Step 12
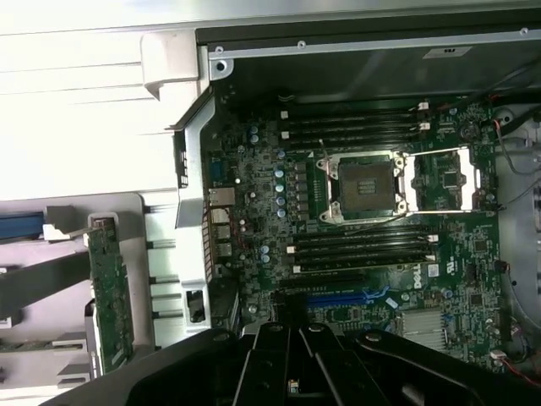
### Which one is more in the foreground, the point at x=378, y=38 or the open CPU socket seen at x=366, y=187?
the point at x=378, y=38

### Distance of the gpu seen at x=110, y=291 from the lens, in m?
0.31 m

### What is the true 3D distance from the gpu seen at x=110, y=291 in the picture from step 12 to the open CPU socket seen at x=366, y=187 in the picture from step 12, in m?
0.27 m

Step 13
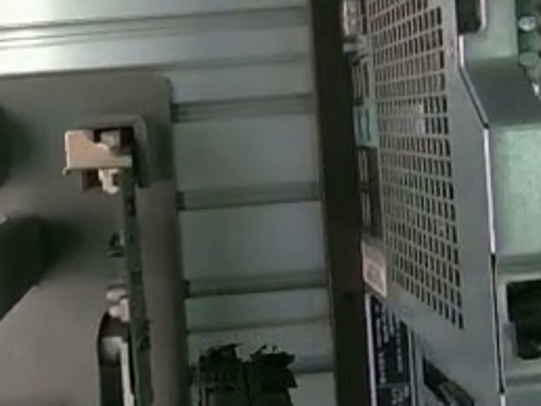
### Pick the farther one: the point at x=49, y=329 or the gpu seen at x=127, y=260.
the point at x=49, y=329

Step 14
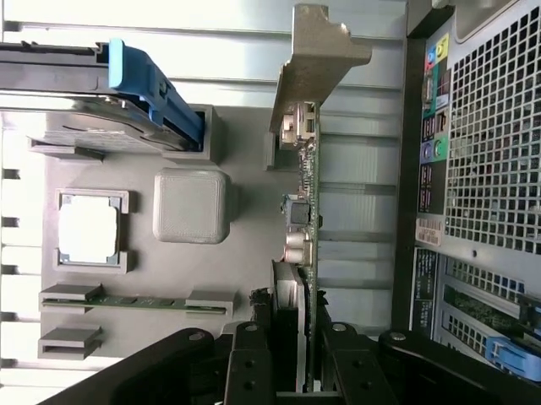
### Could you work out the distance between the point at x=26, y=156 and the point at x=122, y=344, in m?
0.17 m

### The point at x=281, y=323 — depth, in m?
0.12 m

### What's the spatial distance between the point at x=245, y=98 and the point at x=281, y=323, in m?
0.20 m

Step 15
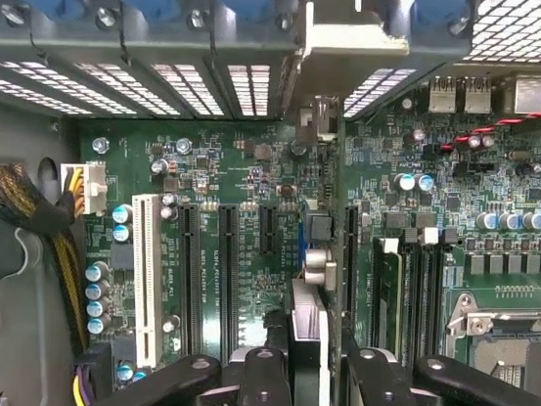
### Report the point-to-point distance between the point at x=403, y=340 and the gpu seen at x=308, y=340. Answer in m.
0.11 m

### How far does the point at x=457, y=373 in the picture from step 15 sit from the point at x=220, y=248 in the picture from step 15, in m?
0.13 m

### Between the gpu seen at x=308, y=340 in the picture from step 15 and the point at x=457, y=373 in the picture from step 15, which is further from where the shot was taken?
the gpu seen at x=308, y=340 in the picture from step 15

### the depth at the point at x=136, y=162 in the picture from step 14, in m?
0.26 m

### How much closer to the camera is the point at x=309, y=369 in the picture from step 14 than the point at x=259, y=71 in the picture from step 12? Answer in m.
0.11 m

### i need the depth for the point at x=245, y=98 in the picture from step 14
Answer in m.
0.27 m

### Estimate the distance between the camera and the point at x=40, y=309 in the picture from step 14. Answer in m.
0.24 m

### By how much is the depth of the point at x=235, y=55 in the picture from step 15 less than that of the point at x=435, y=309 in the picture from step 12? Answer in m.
0.26 m

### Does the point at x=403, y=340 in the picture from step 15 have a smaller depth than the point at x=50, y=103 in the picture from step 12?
yes

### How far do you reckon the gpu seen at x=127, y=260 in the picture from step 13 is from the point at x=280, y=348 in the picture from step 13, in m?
0.12 m

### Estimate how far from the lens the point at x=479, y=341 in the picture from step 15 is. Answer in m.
0.20 m

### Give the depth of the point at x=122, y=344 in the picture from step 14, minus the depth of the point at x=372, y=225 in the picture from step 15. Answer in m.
0.07 m

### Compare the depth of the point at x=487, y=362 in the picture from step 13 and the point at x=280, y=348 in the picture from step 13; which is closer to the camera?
the point at x=487, y=362 in the picture from step 13

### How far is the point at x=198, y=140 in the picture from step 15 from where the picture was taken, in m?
0.20 m

